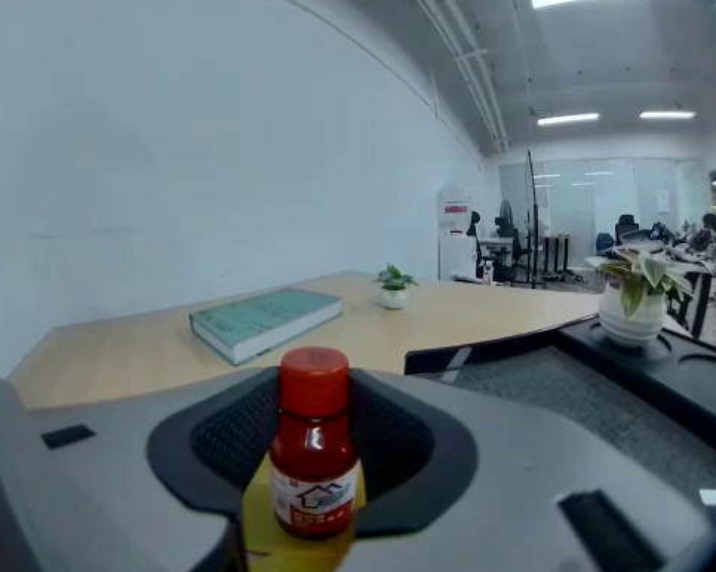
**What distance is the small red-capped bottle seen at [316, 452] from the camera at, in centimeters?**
I'd estimate 9.5 centimeters.

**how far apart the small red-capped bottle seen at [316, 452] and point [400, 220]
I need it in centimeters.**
About 149.1 centimeters, straight-line.

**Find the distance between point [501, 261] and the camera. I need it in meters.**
Point [501, 261] sits about 2.919 meters away.

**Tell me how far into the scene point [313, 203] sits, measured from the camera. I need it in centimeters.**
85.7 centimeters from the camera.

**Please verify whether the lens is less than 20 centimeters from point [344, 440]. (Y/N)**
Y

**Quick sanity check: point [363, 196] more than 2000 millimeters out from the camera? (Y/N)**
N

